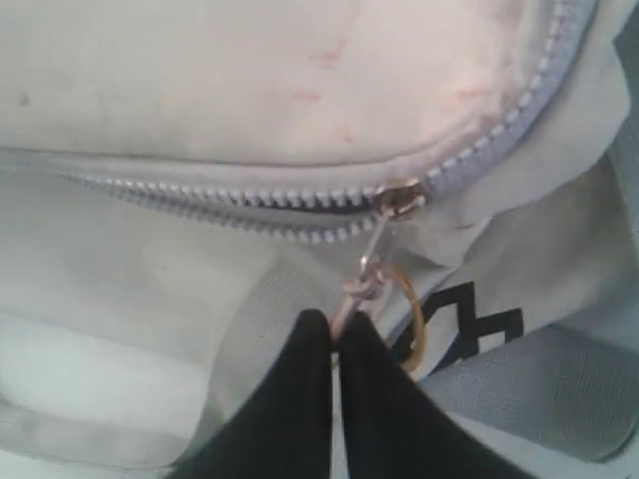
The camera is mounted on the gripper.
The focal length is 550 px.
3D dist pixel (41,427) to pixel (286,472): 0.227 m
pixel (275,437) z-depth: 0.074 m
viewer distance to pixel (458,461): 0.066 m
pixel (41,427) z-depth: 0.250 m
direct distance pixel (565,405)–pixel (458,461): 0.143 m
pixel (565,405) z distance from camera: 0.189 m
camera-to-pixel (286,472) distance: 0.065 m
